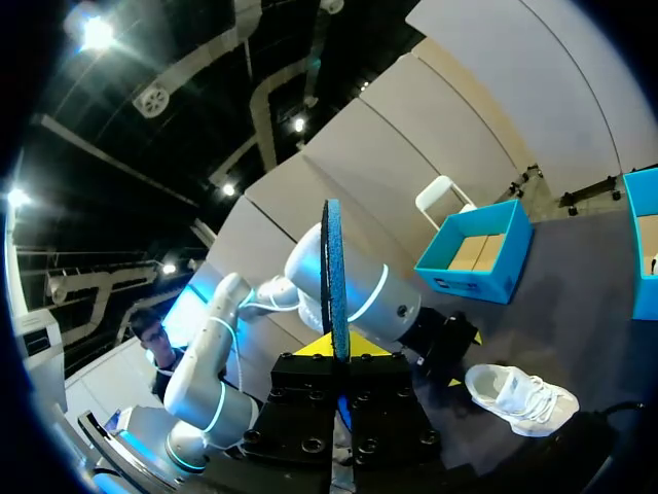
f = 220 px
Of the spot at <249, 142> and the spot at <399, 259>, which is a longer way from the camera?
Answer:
The farther one is the spot at <249, 142>.
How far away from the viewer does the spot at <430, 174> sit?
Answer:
The depth is 6.3 feet.
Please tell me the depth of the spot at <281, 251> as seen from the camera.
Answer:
The spot at <281, 251> sits about 5.5 feet away.
